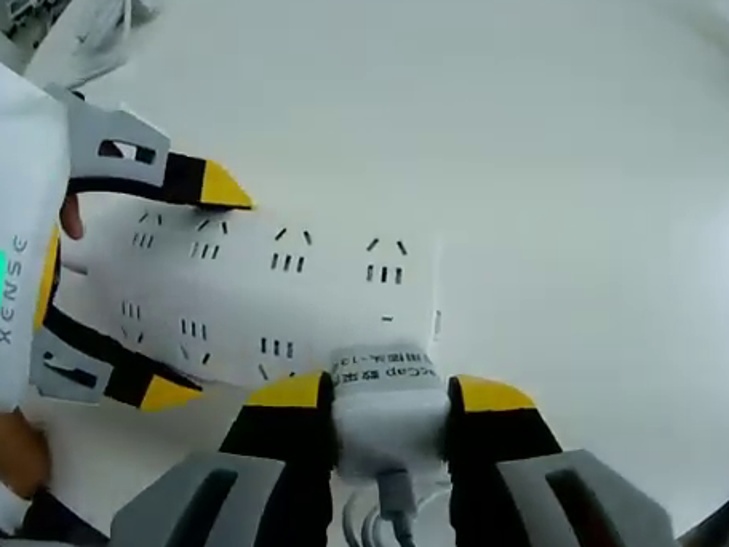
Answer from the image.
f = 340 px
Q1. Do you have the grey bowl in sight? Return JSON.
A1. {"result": false}

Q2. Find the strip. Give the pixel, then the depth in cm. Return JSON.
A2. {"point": [272, 290], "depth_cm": 15.6}

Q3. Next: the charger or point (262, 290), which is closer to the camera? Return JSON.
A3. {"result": "charger"}

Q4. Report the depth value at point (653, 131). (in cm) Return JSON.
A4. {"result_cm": 18.4}

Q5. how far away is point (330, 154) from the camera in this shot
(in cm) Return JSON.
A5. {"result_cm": 19.0}

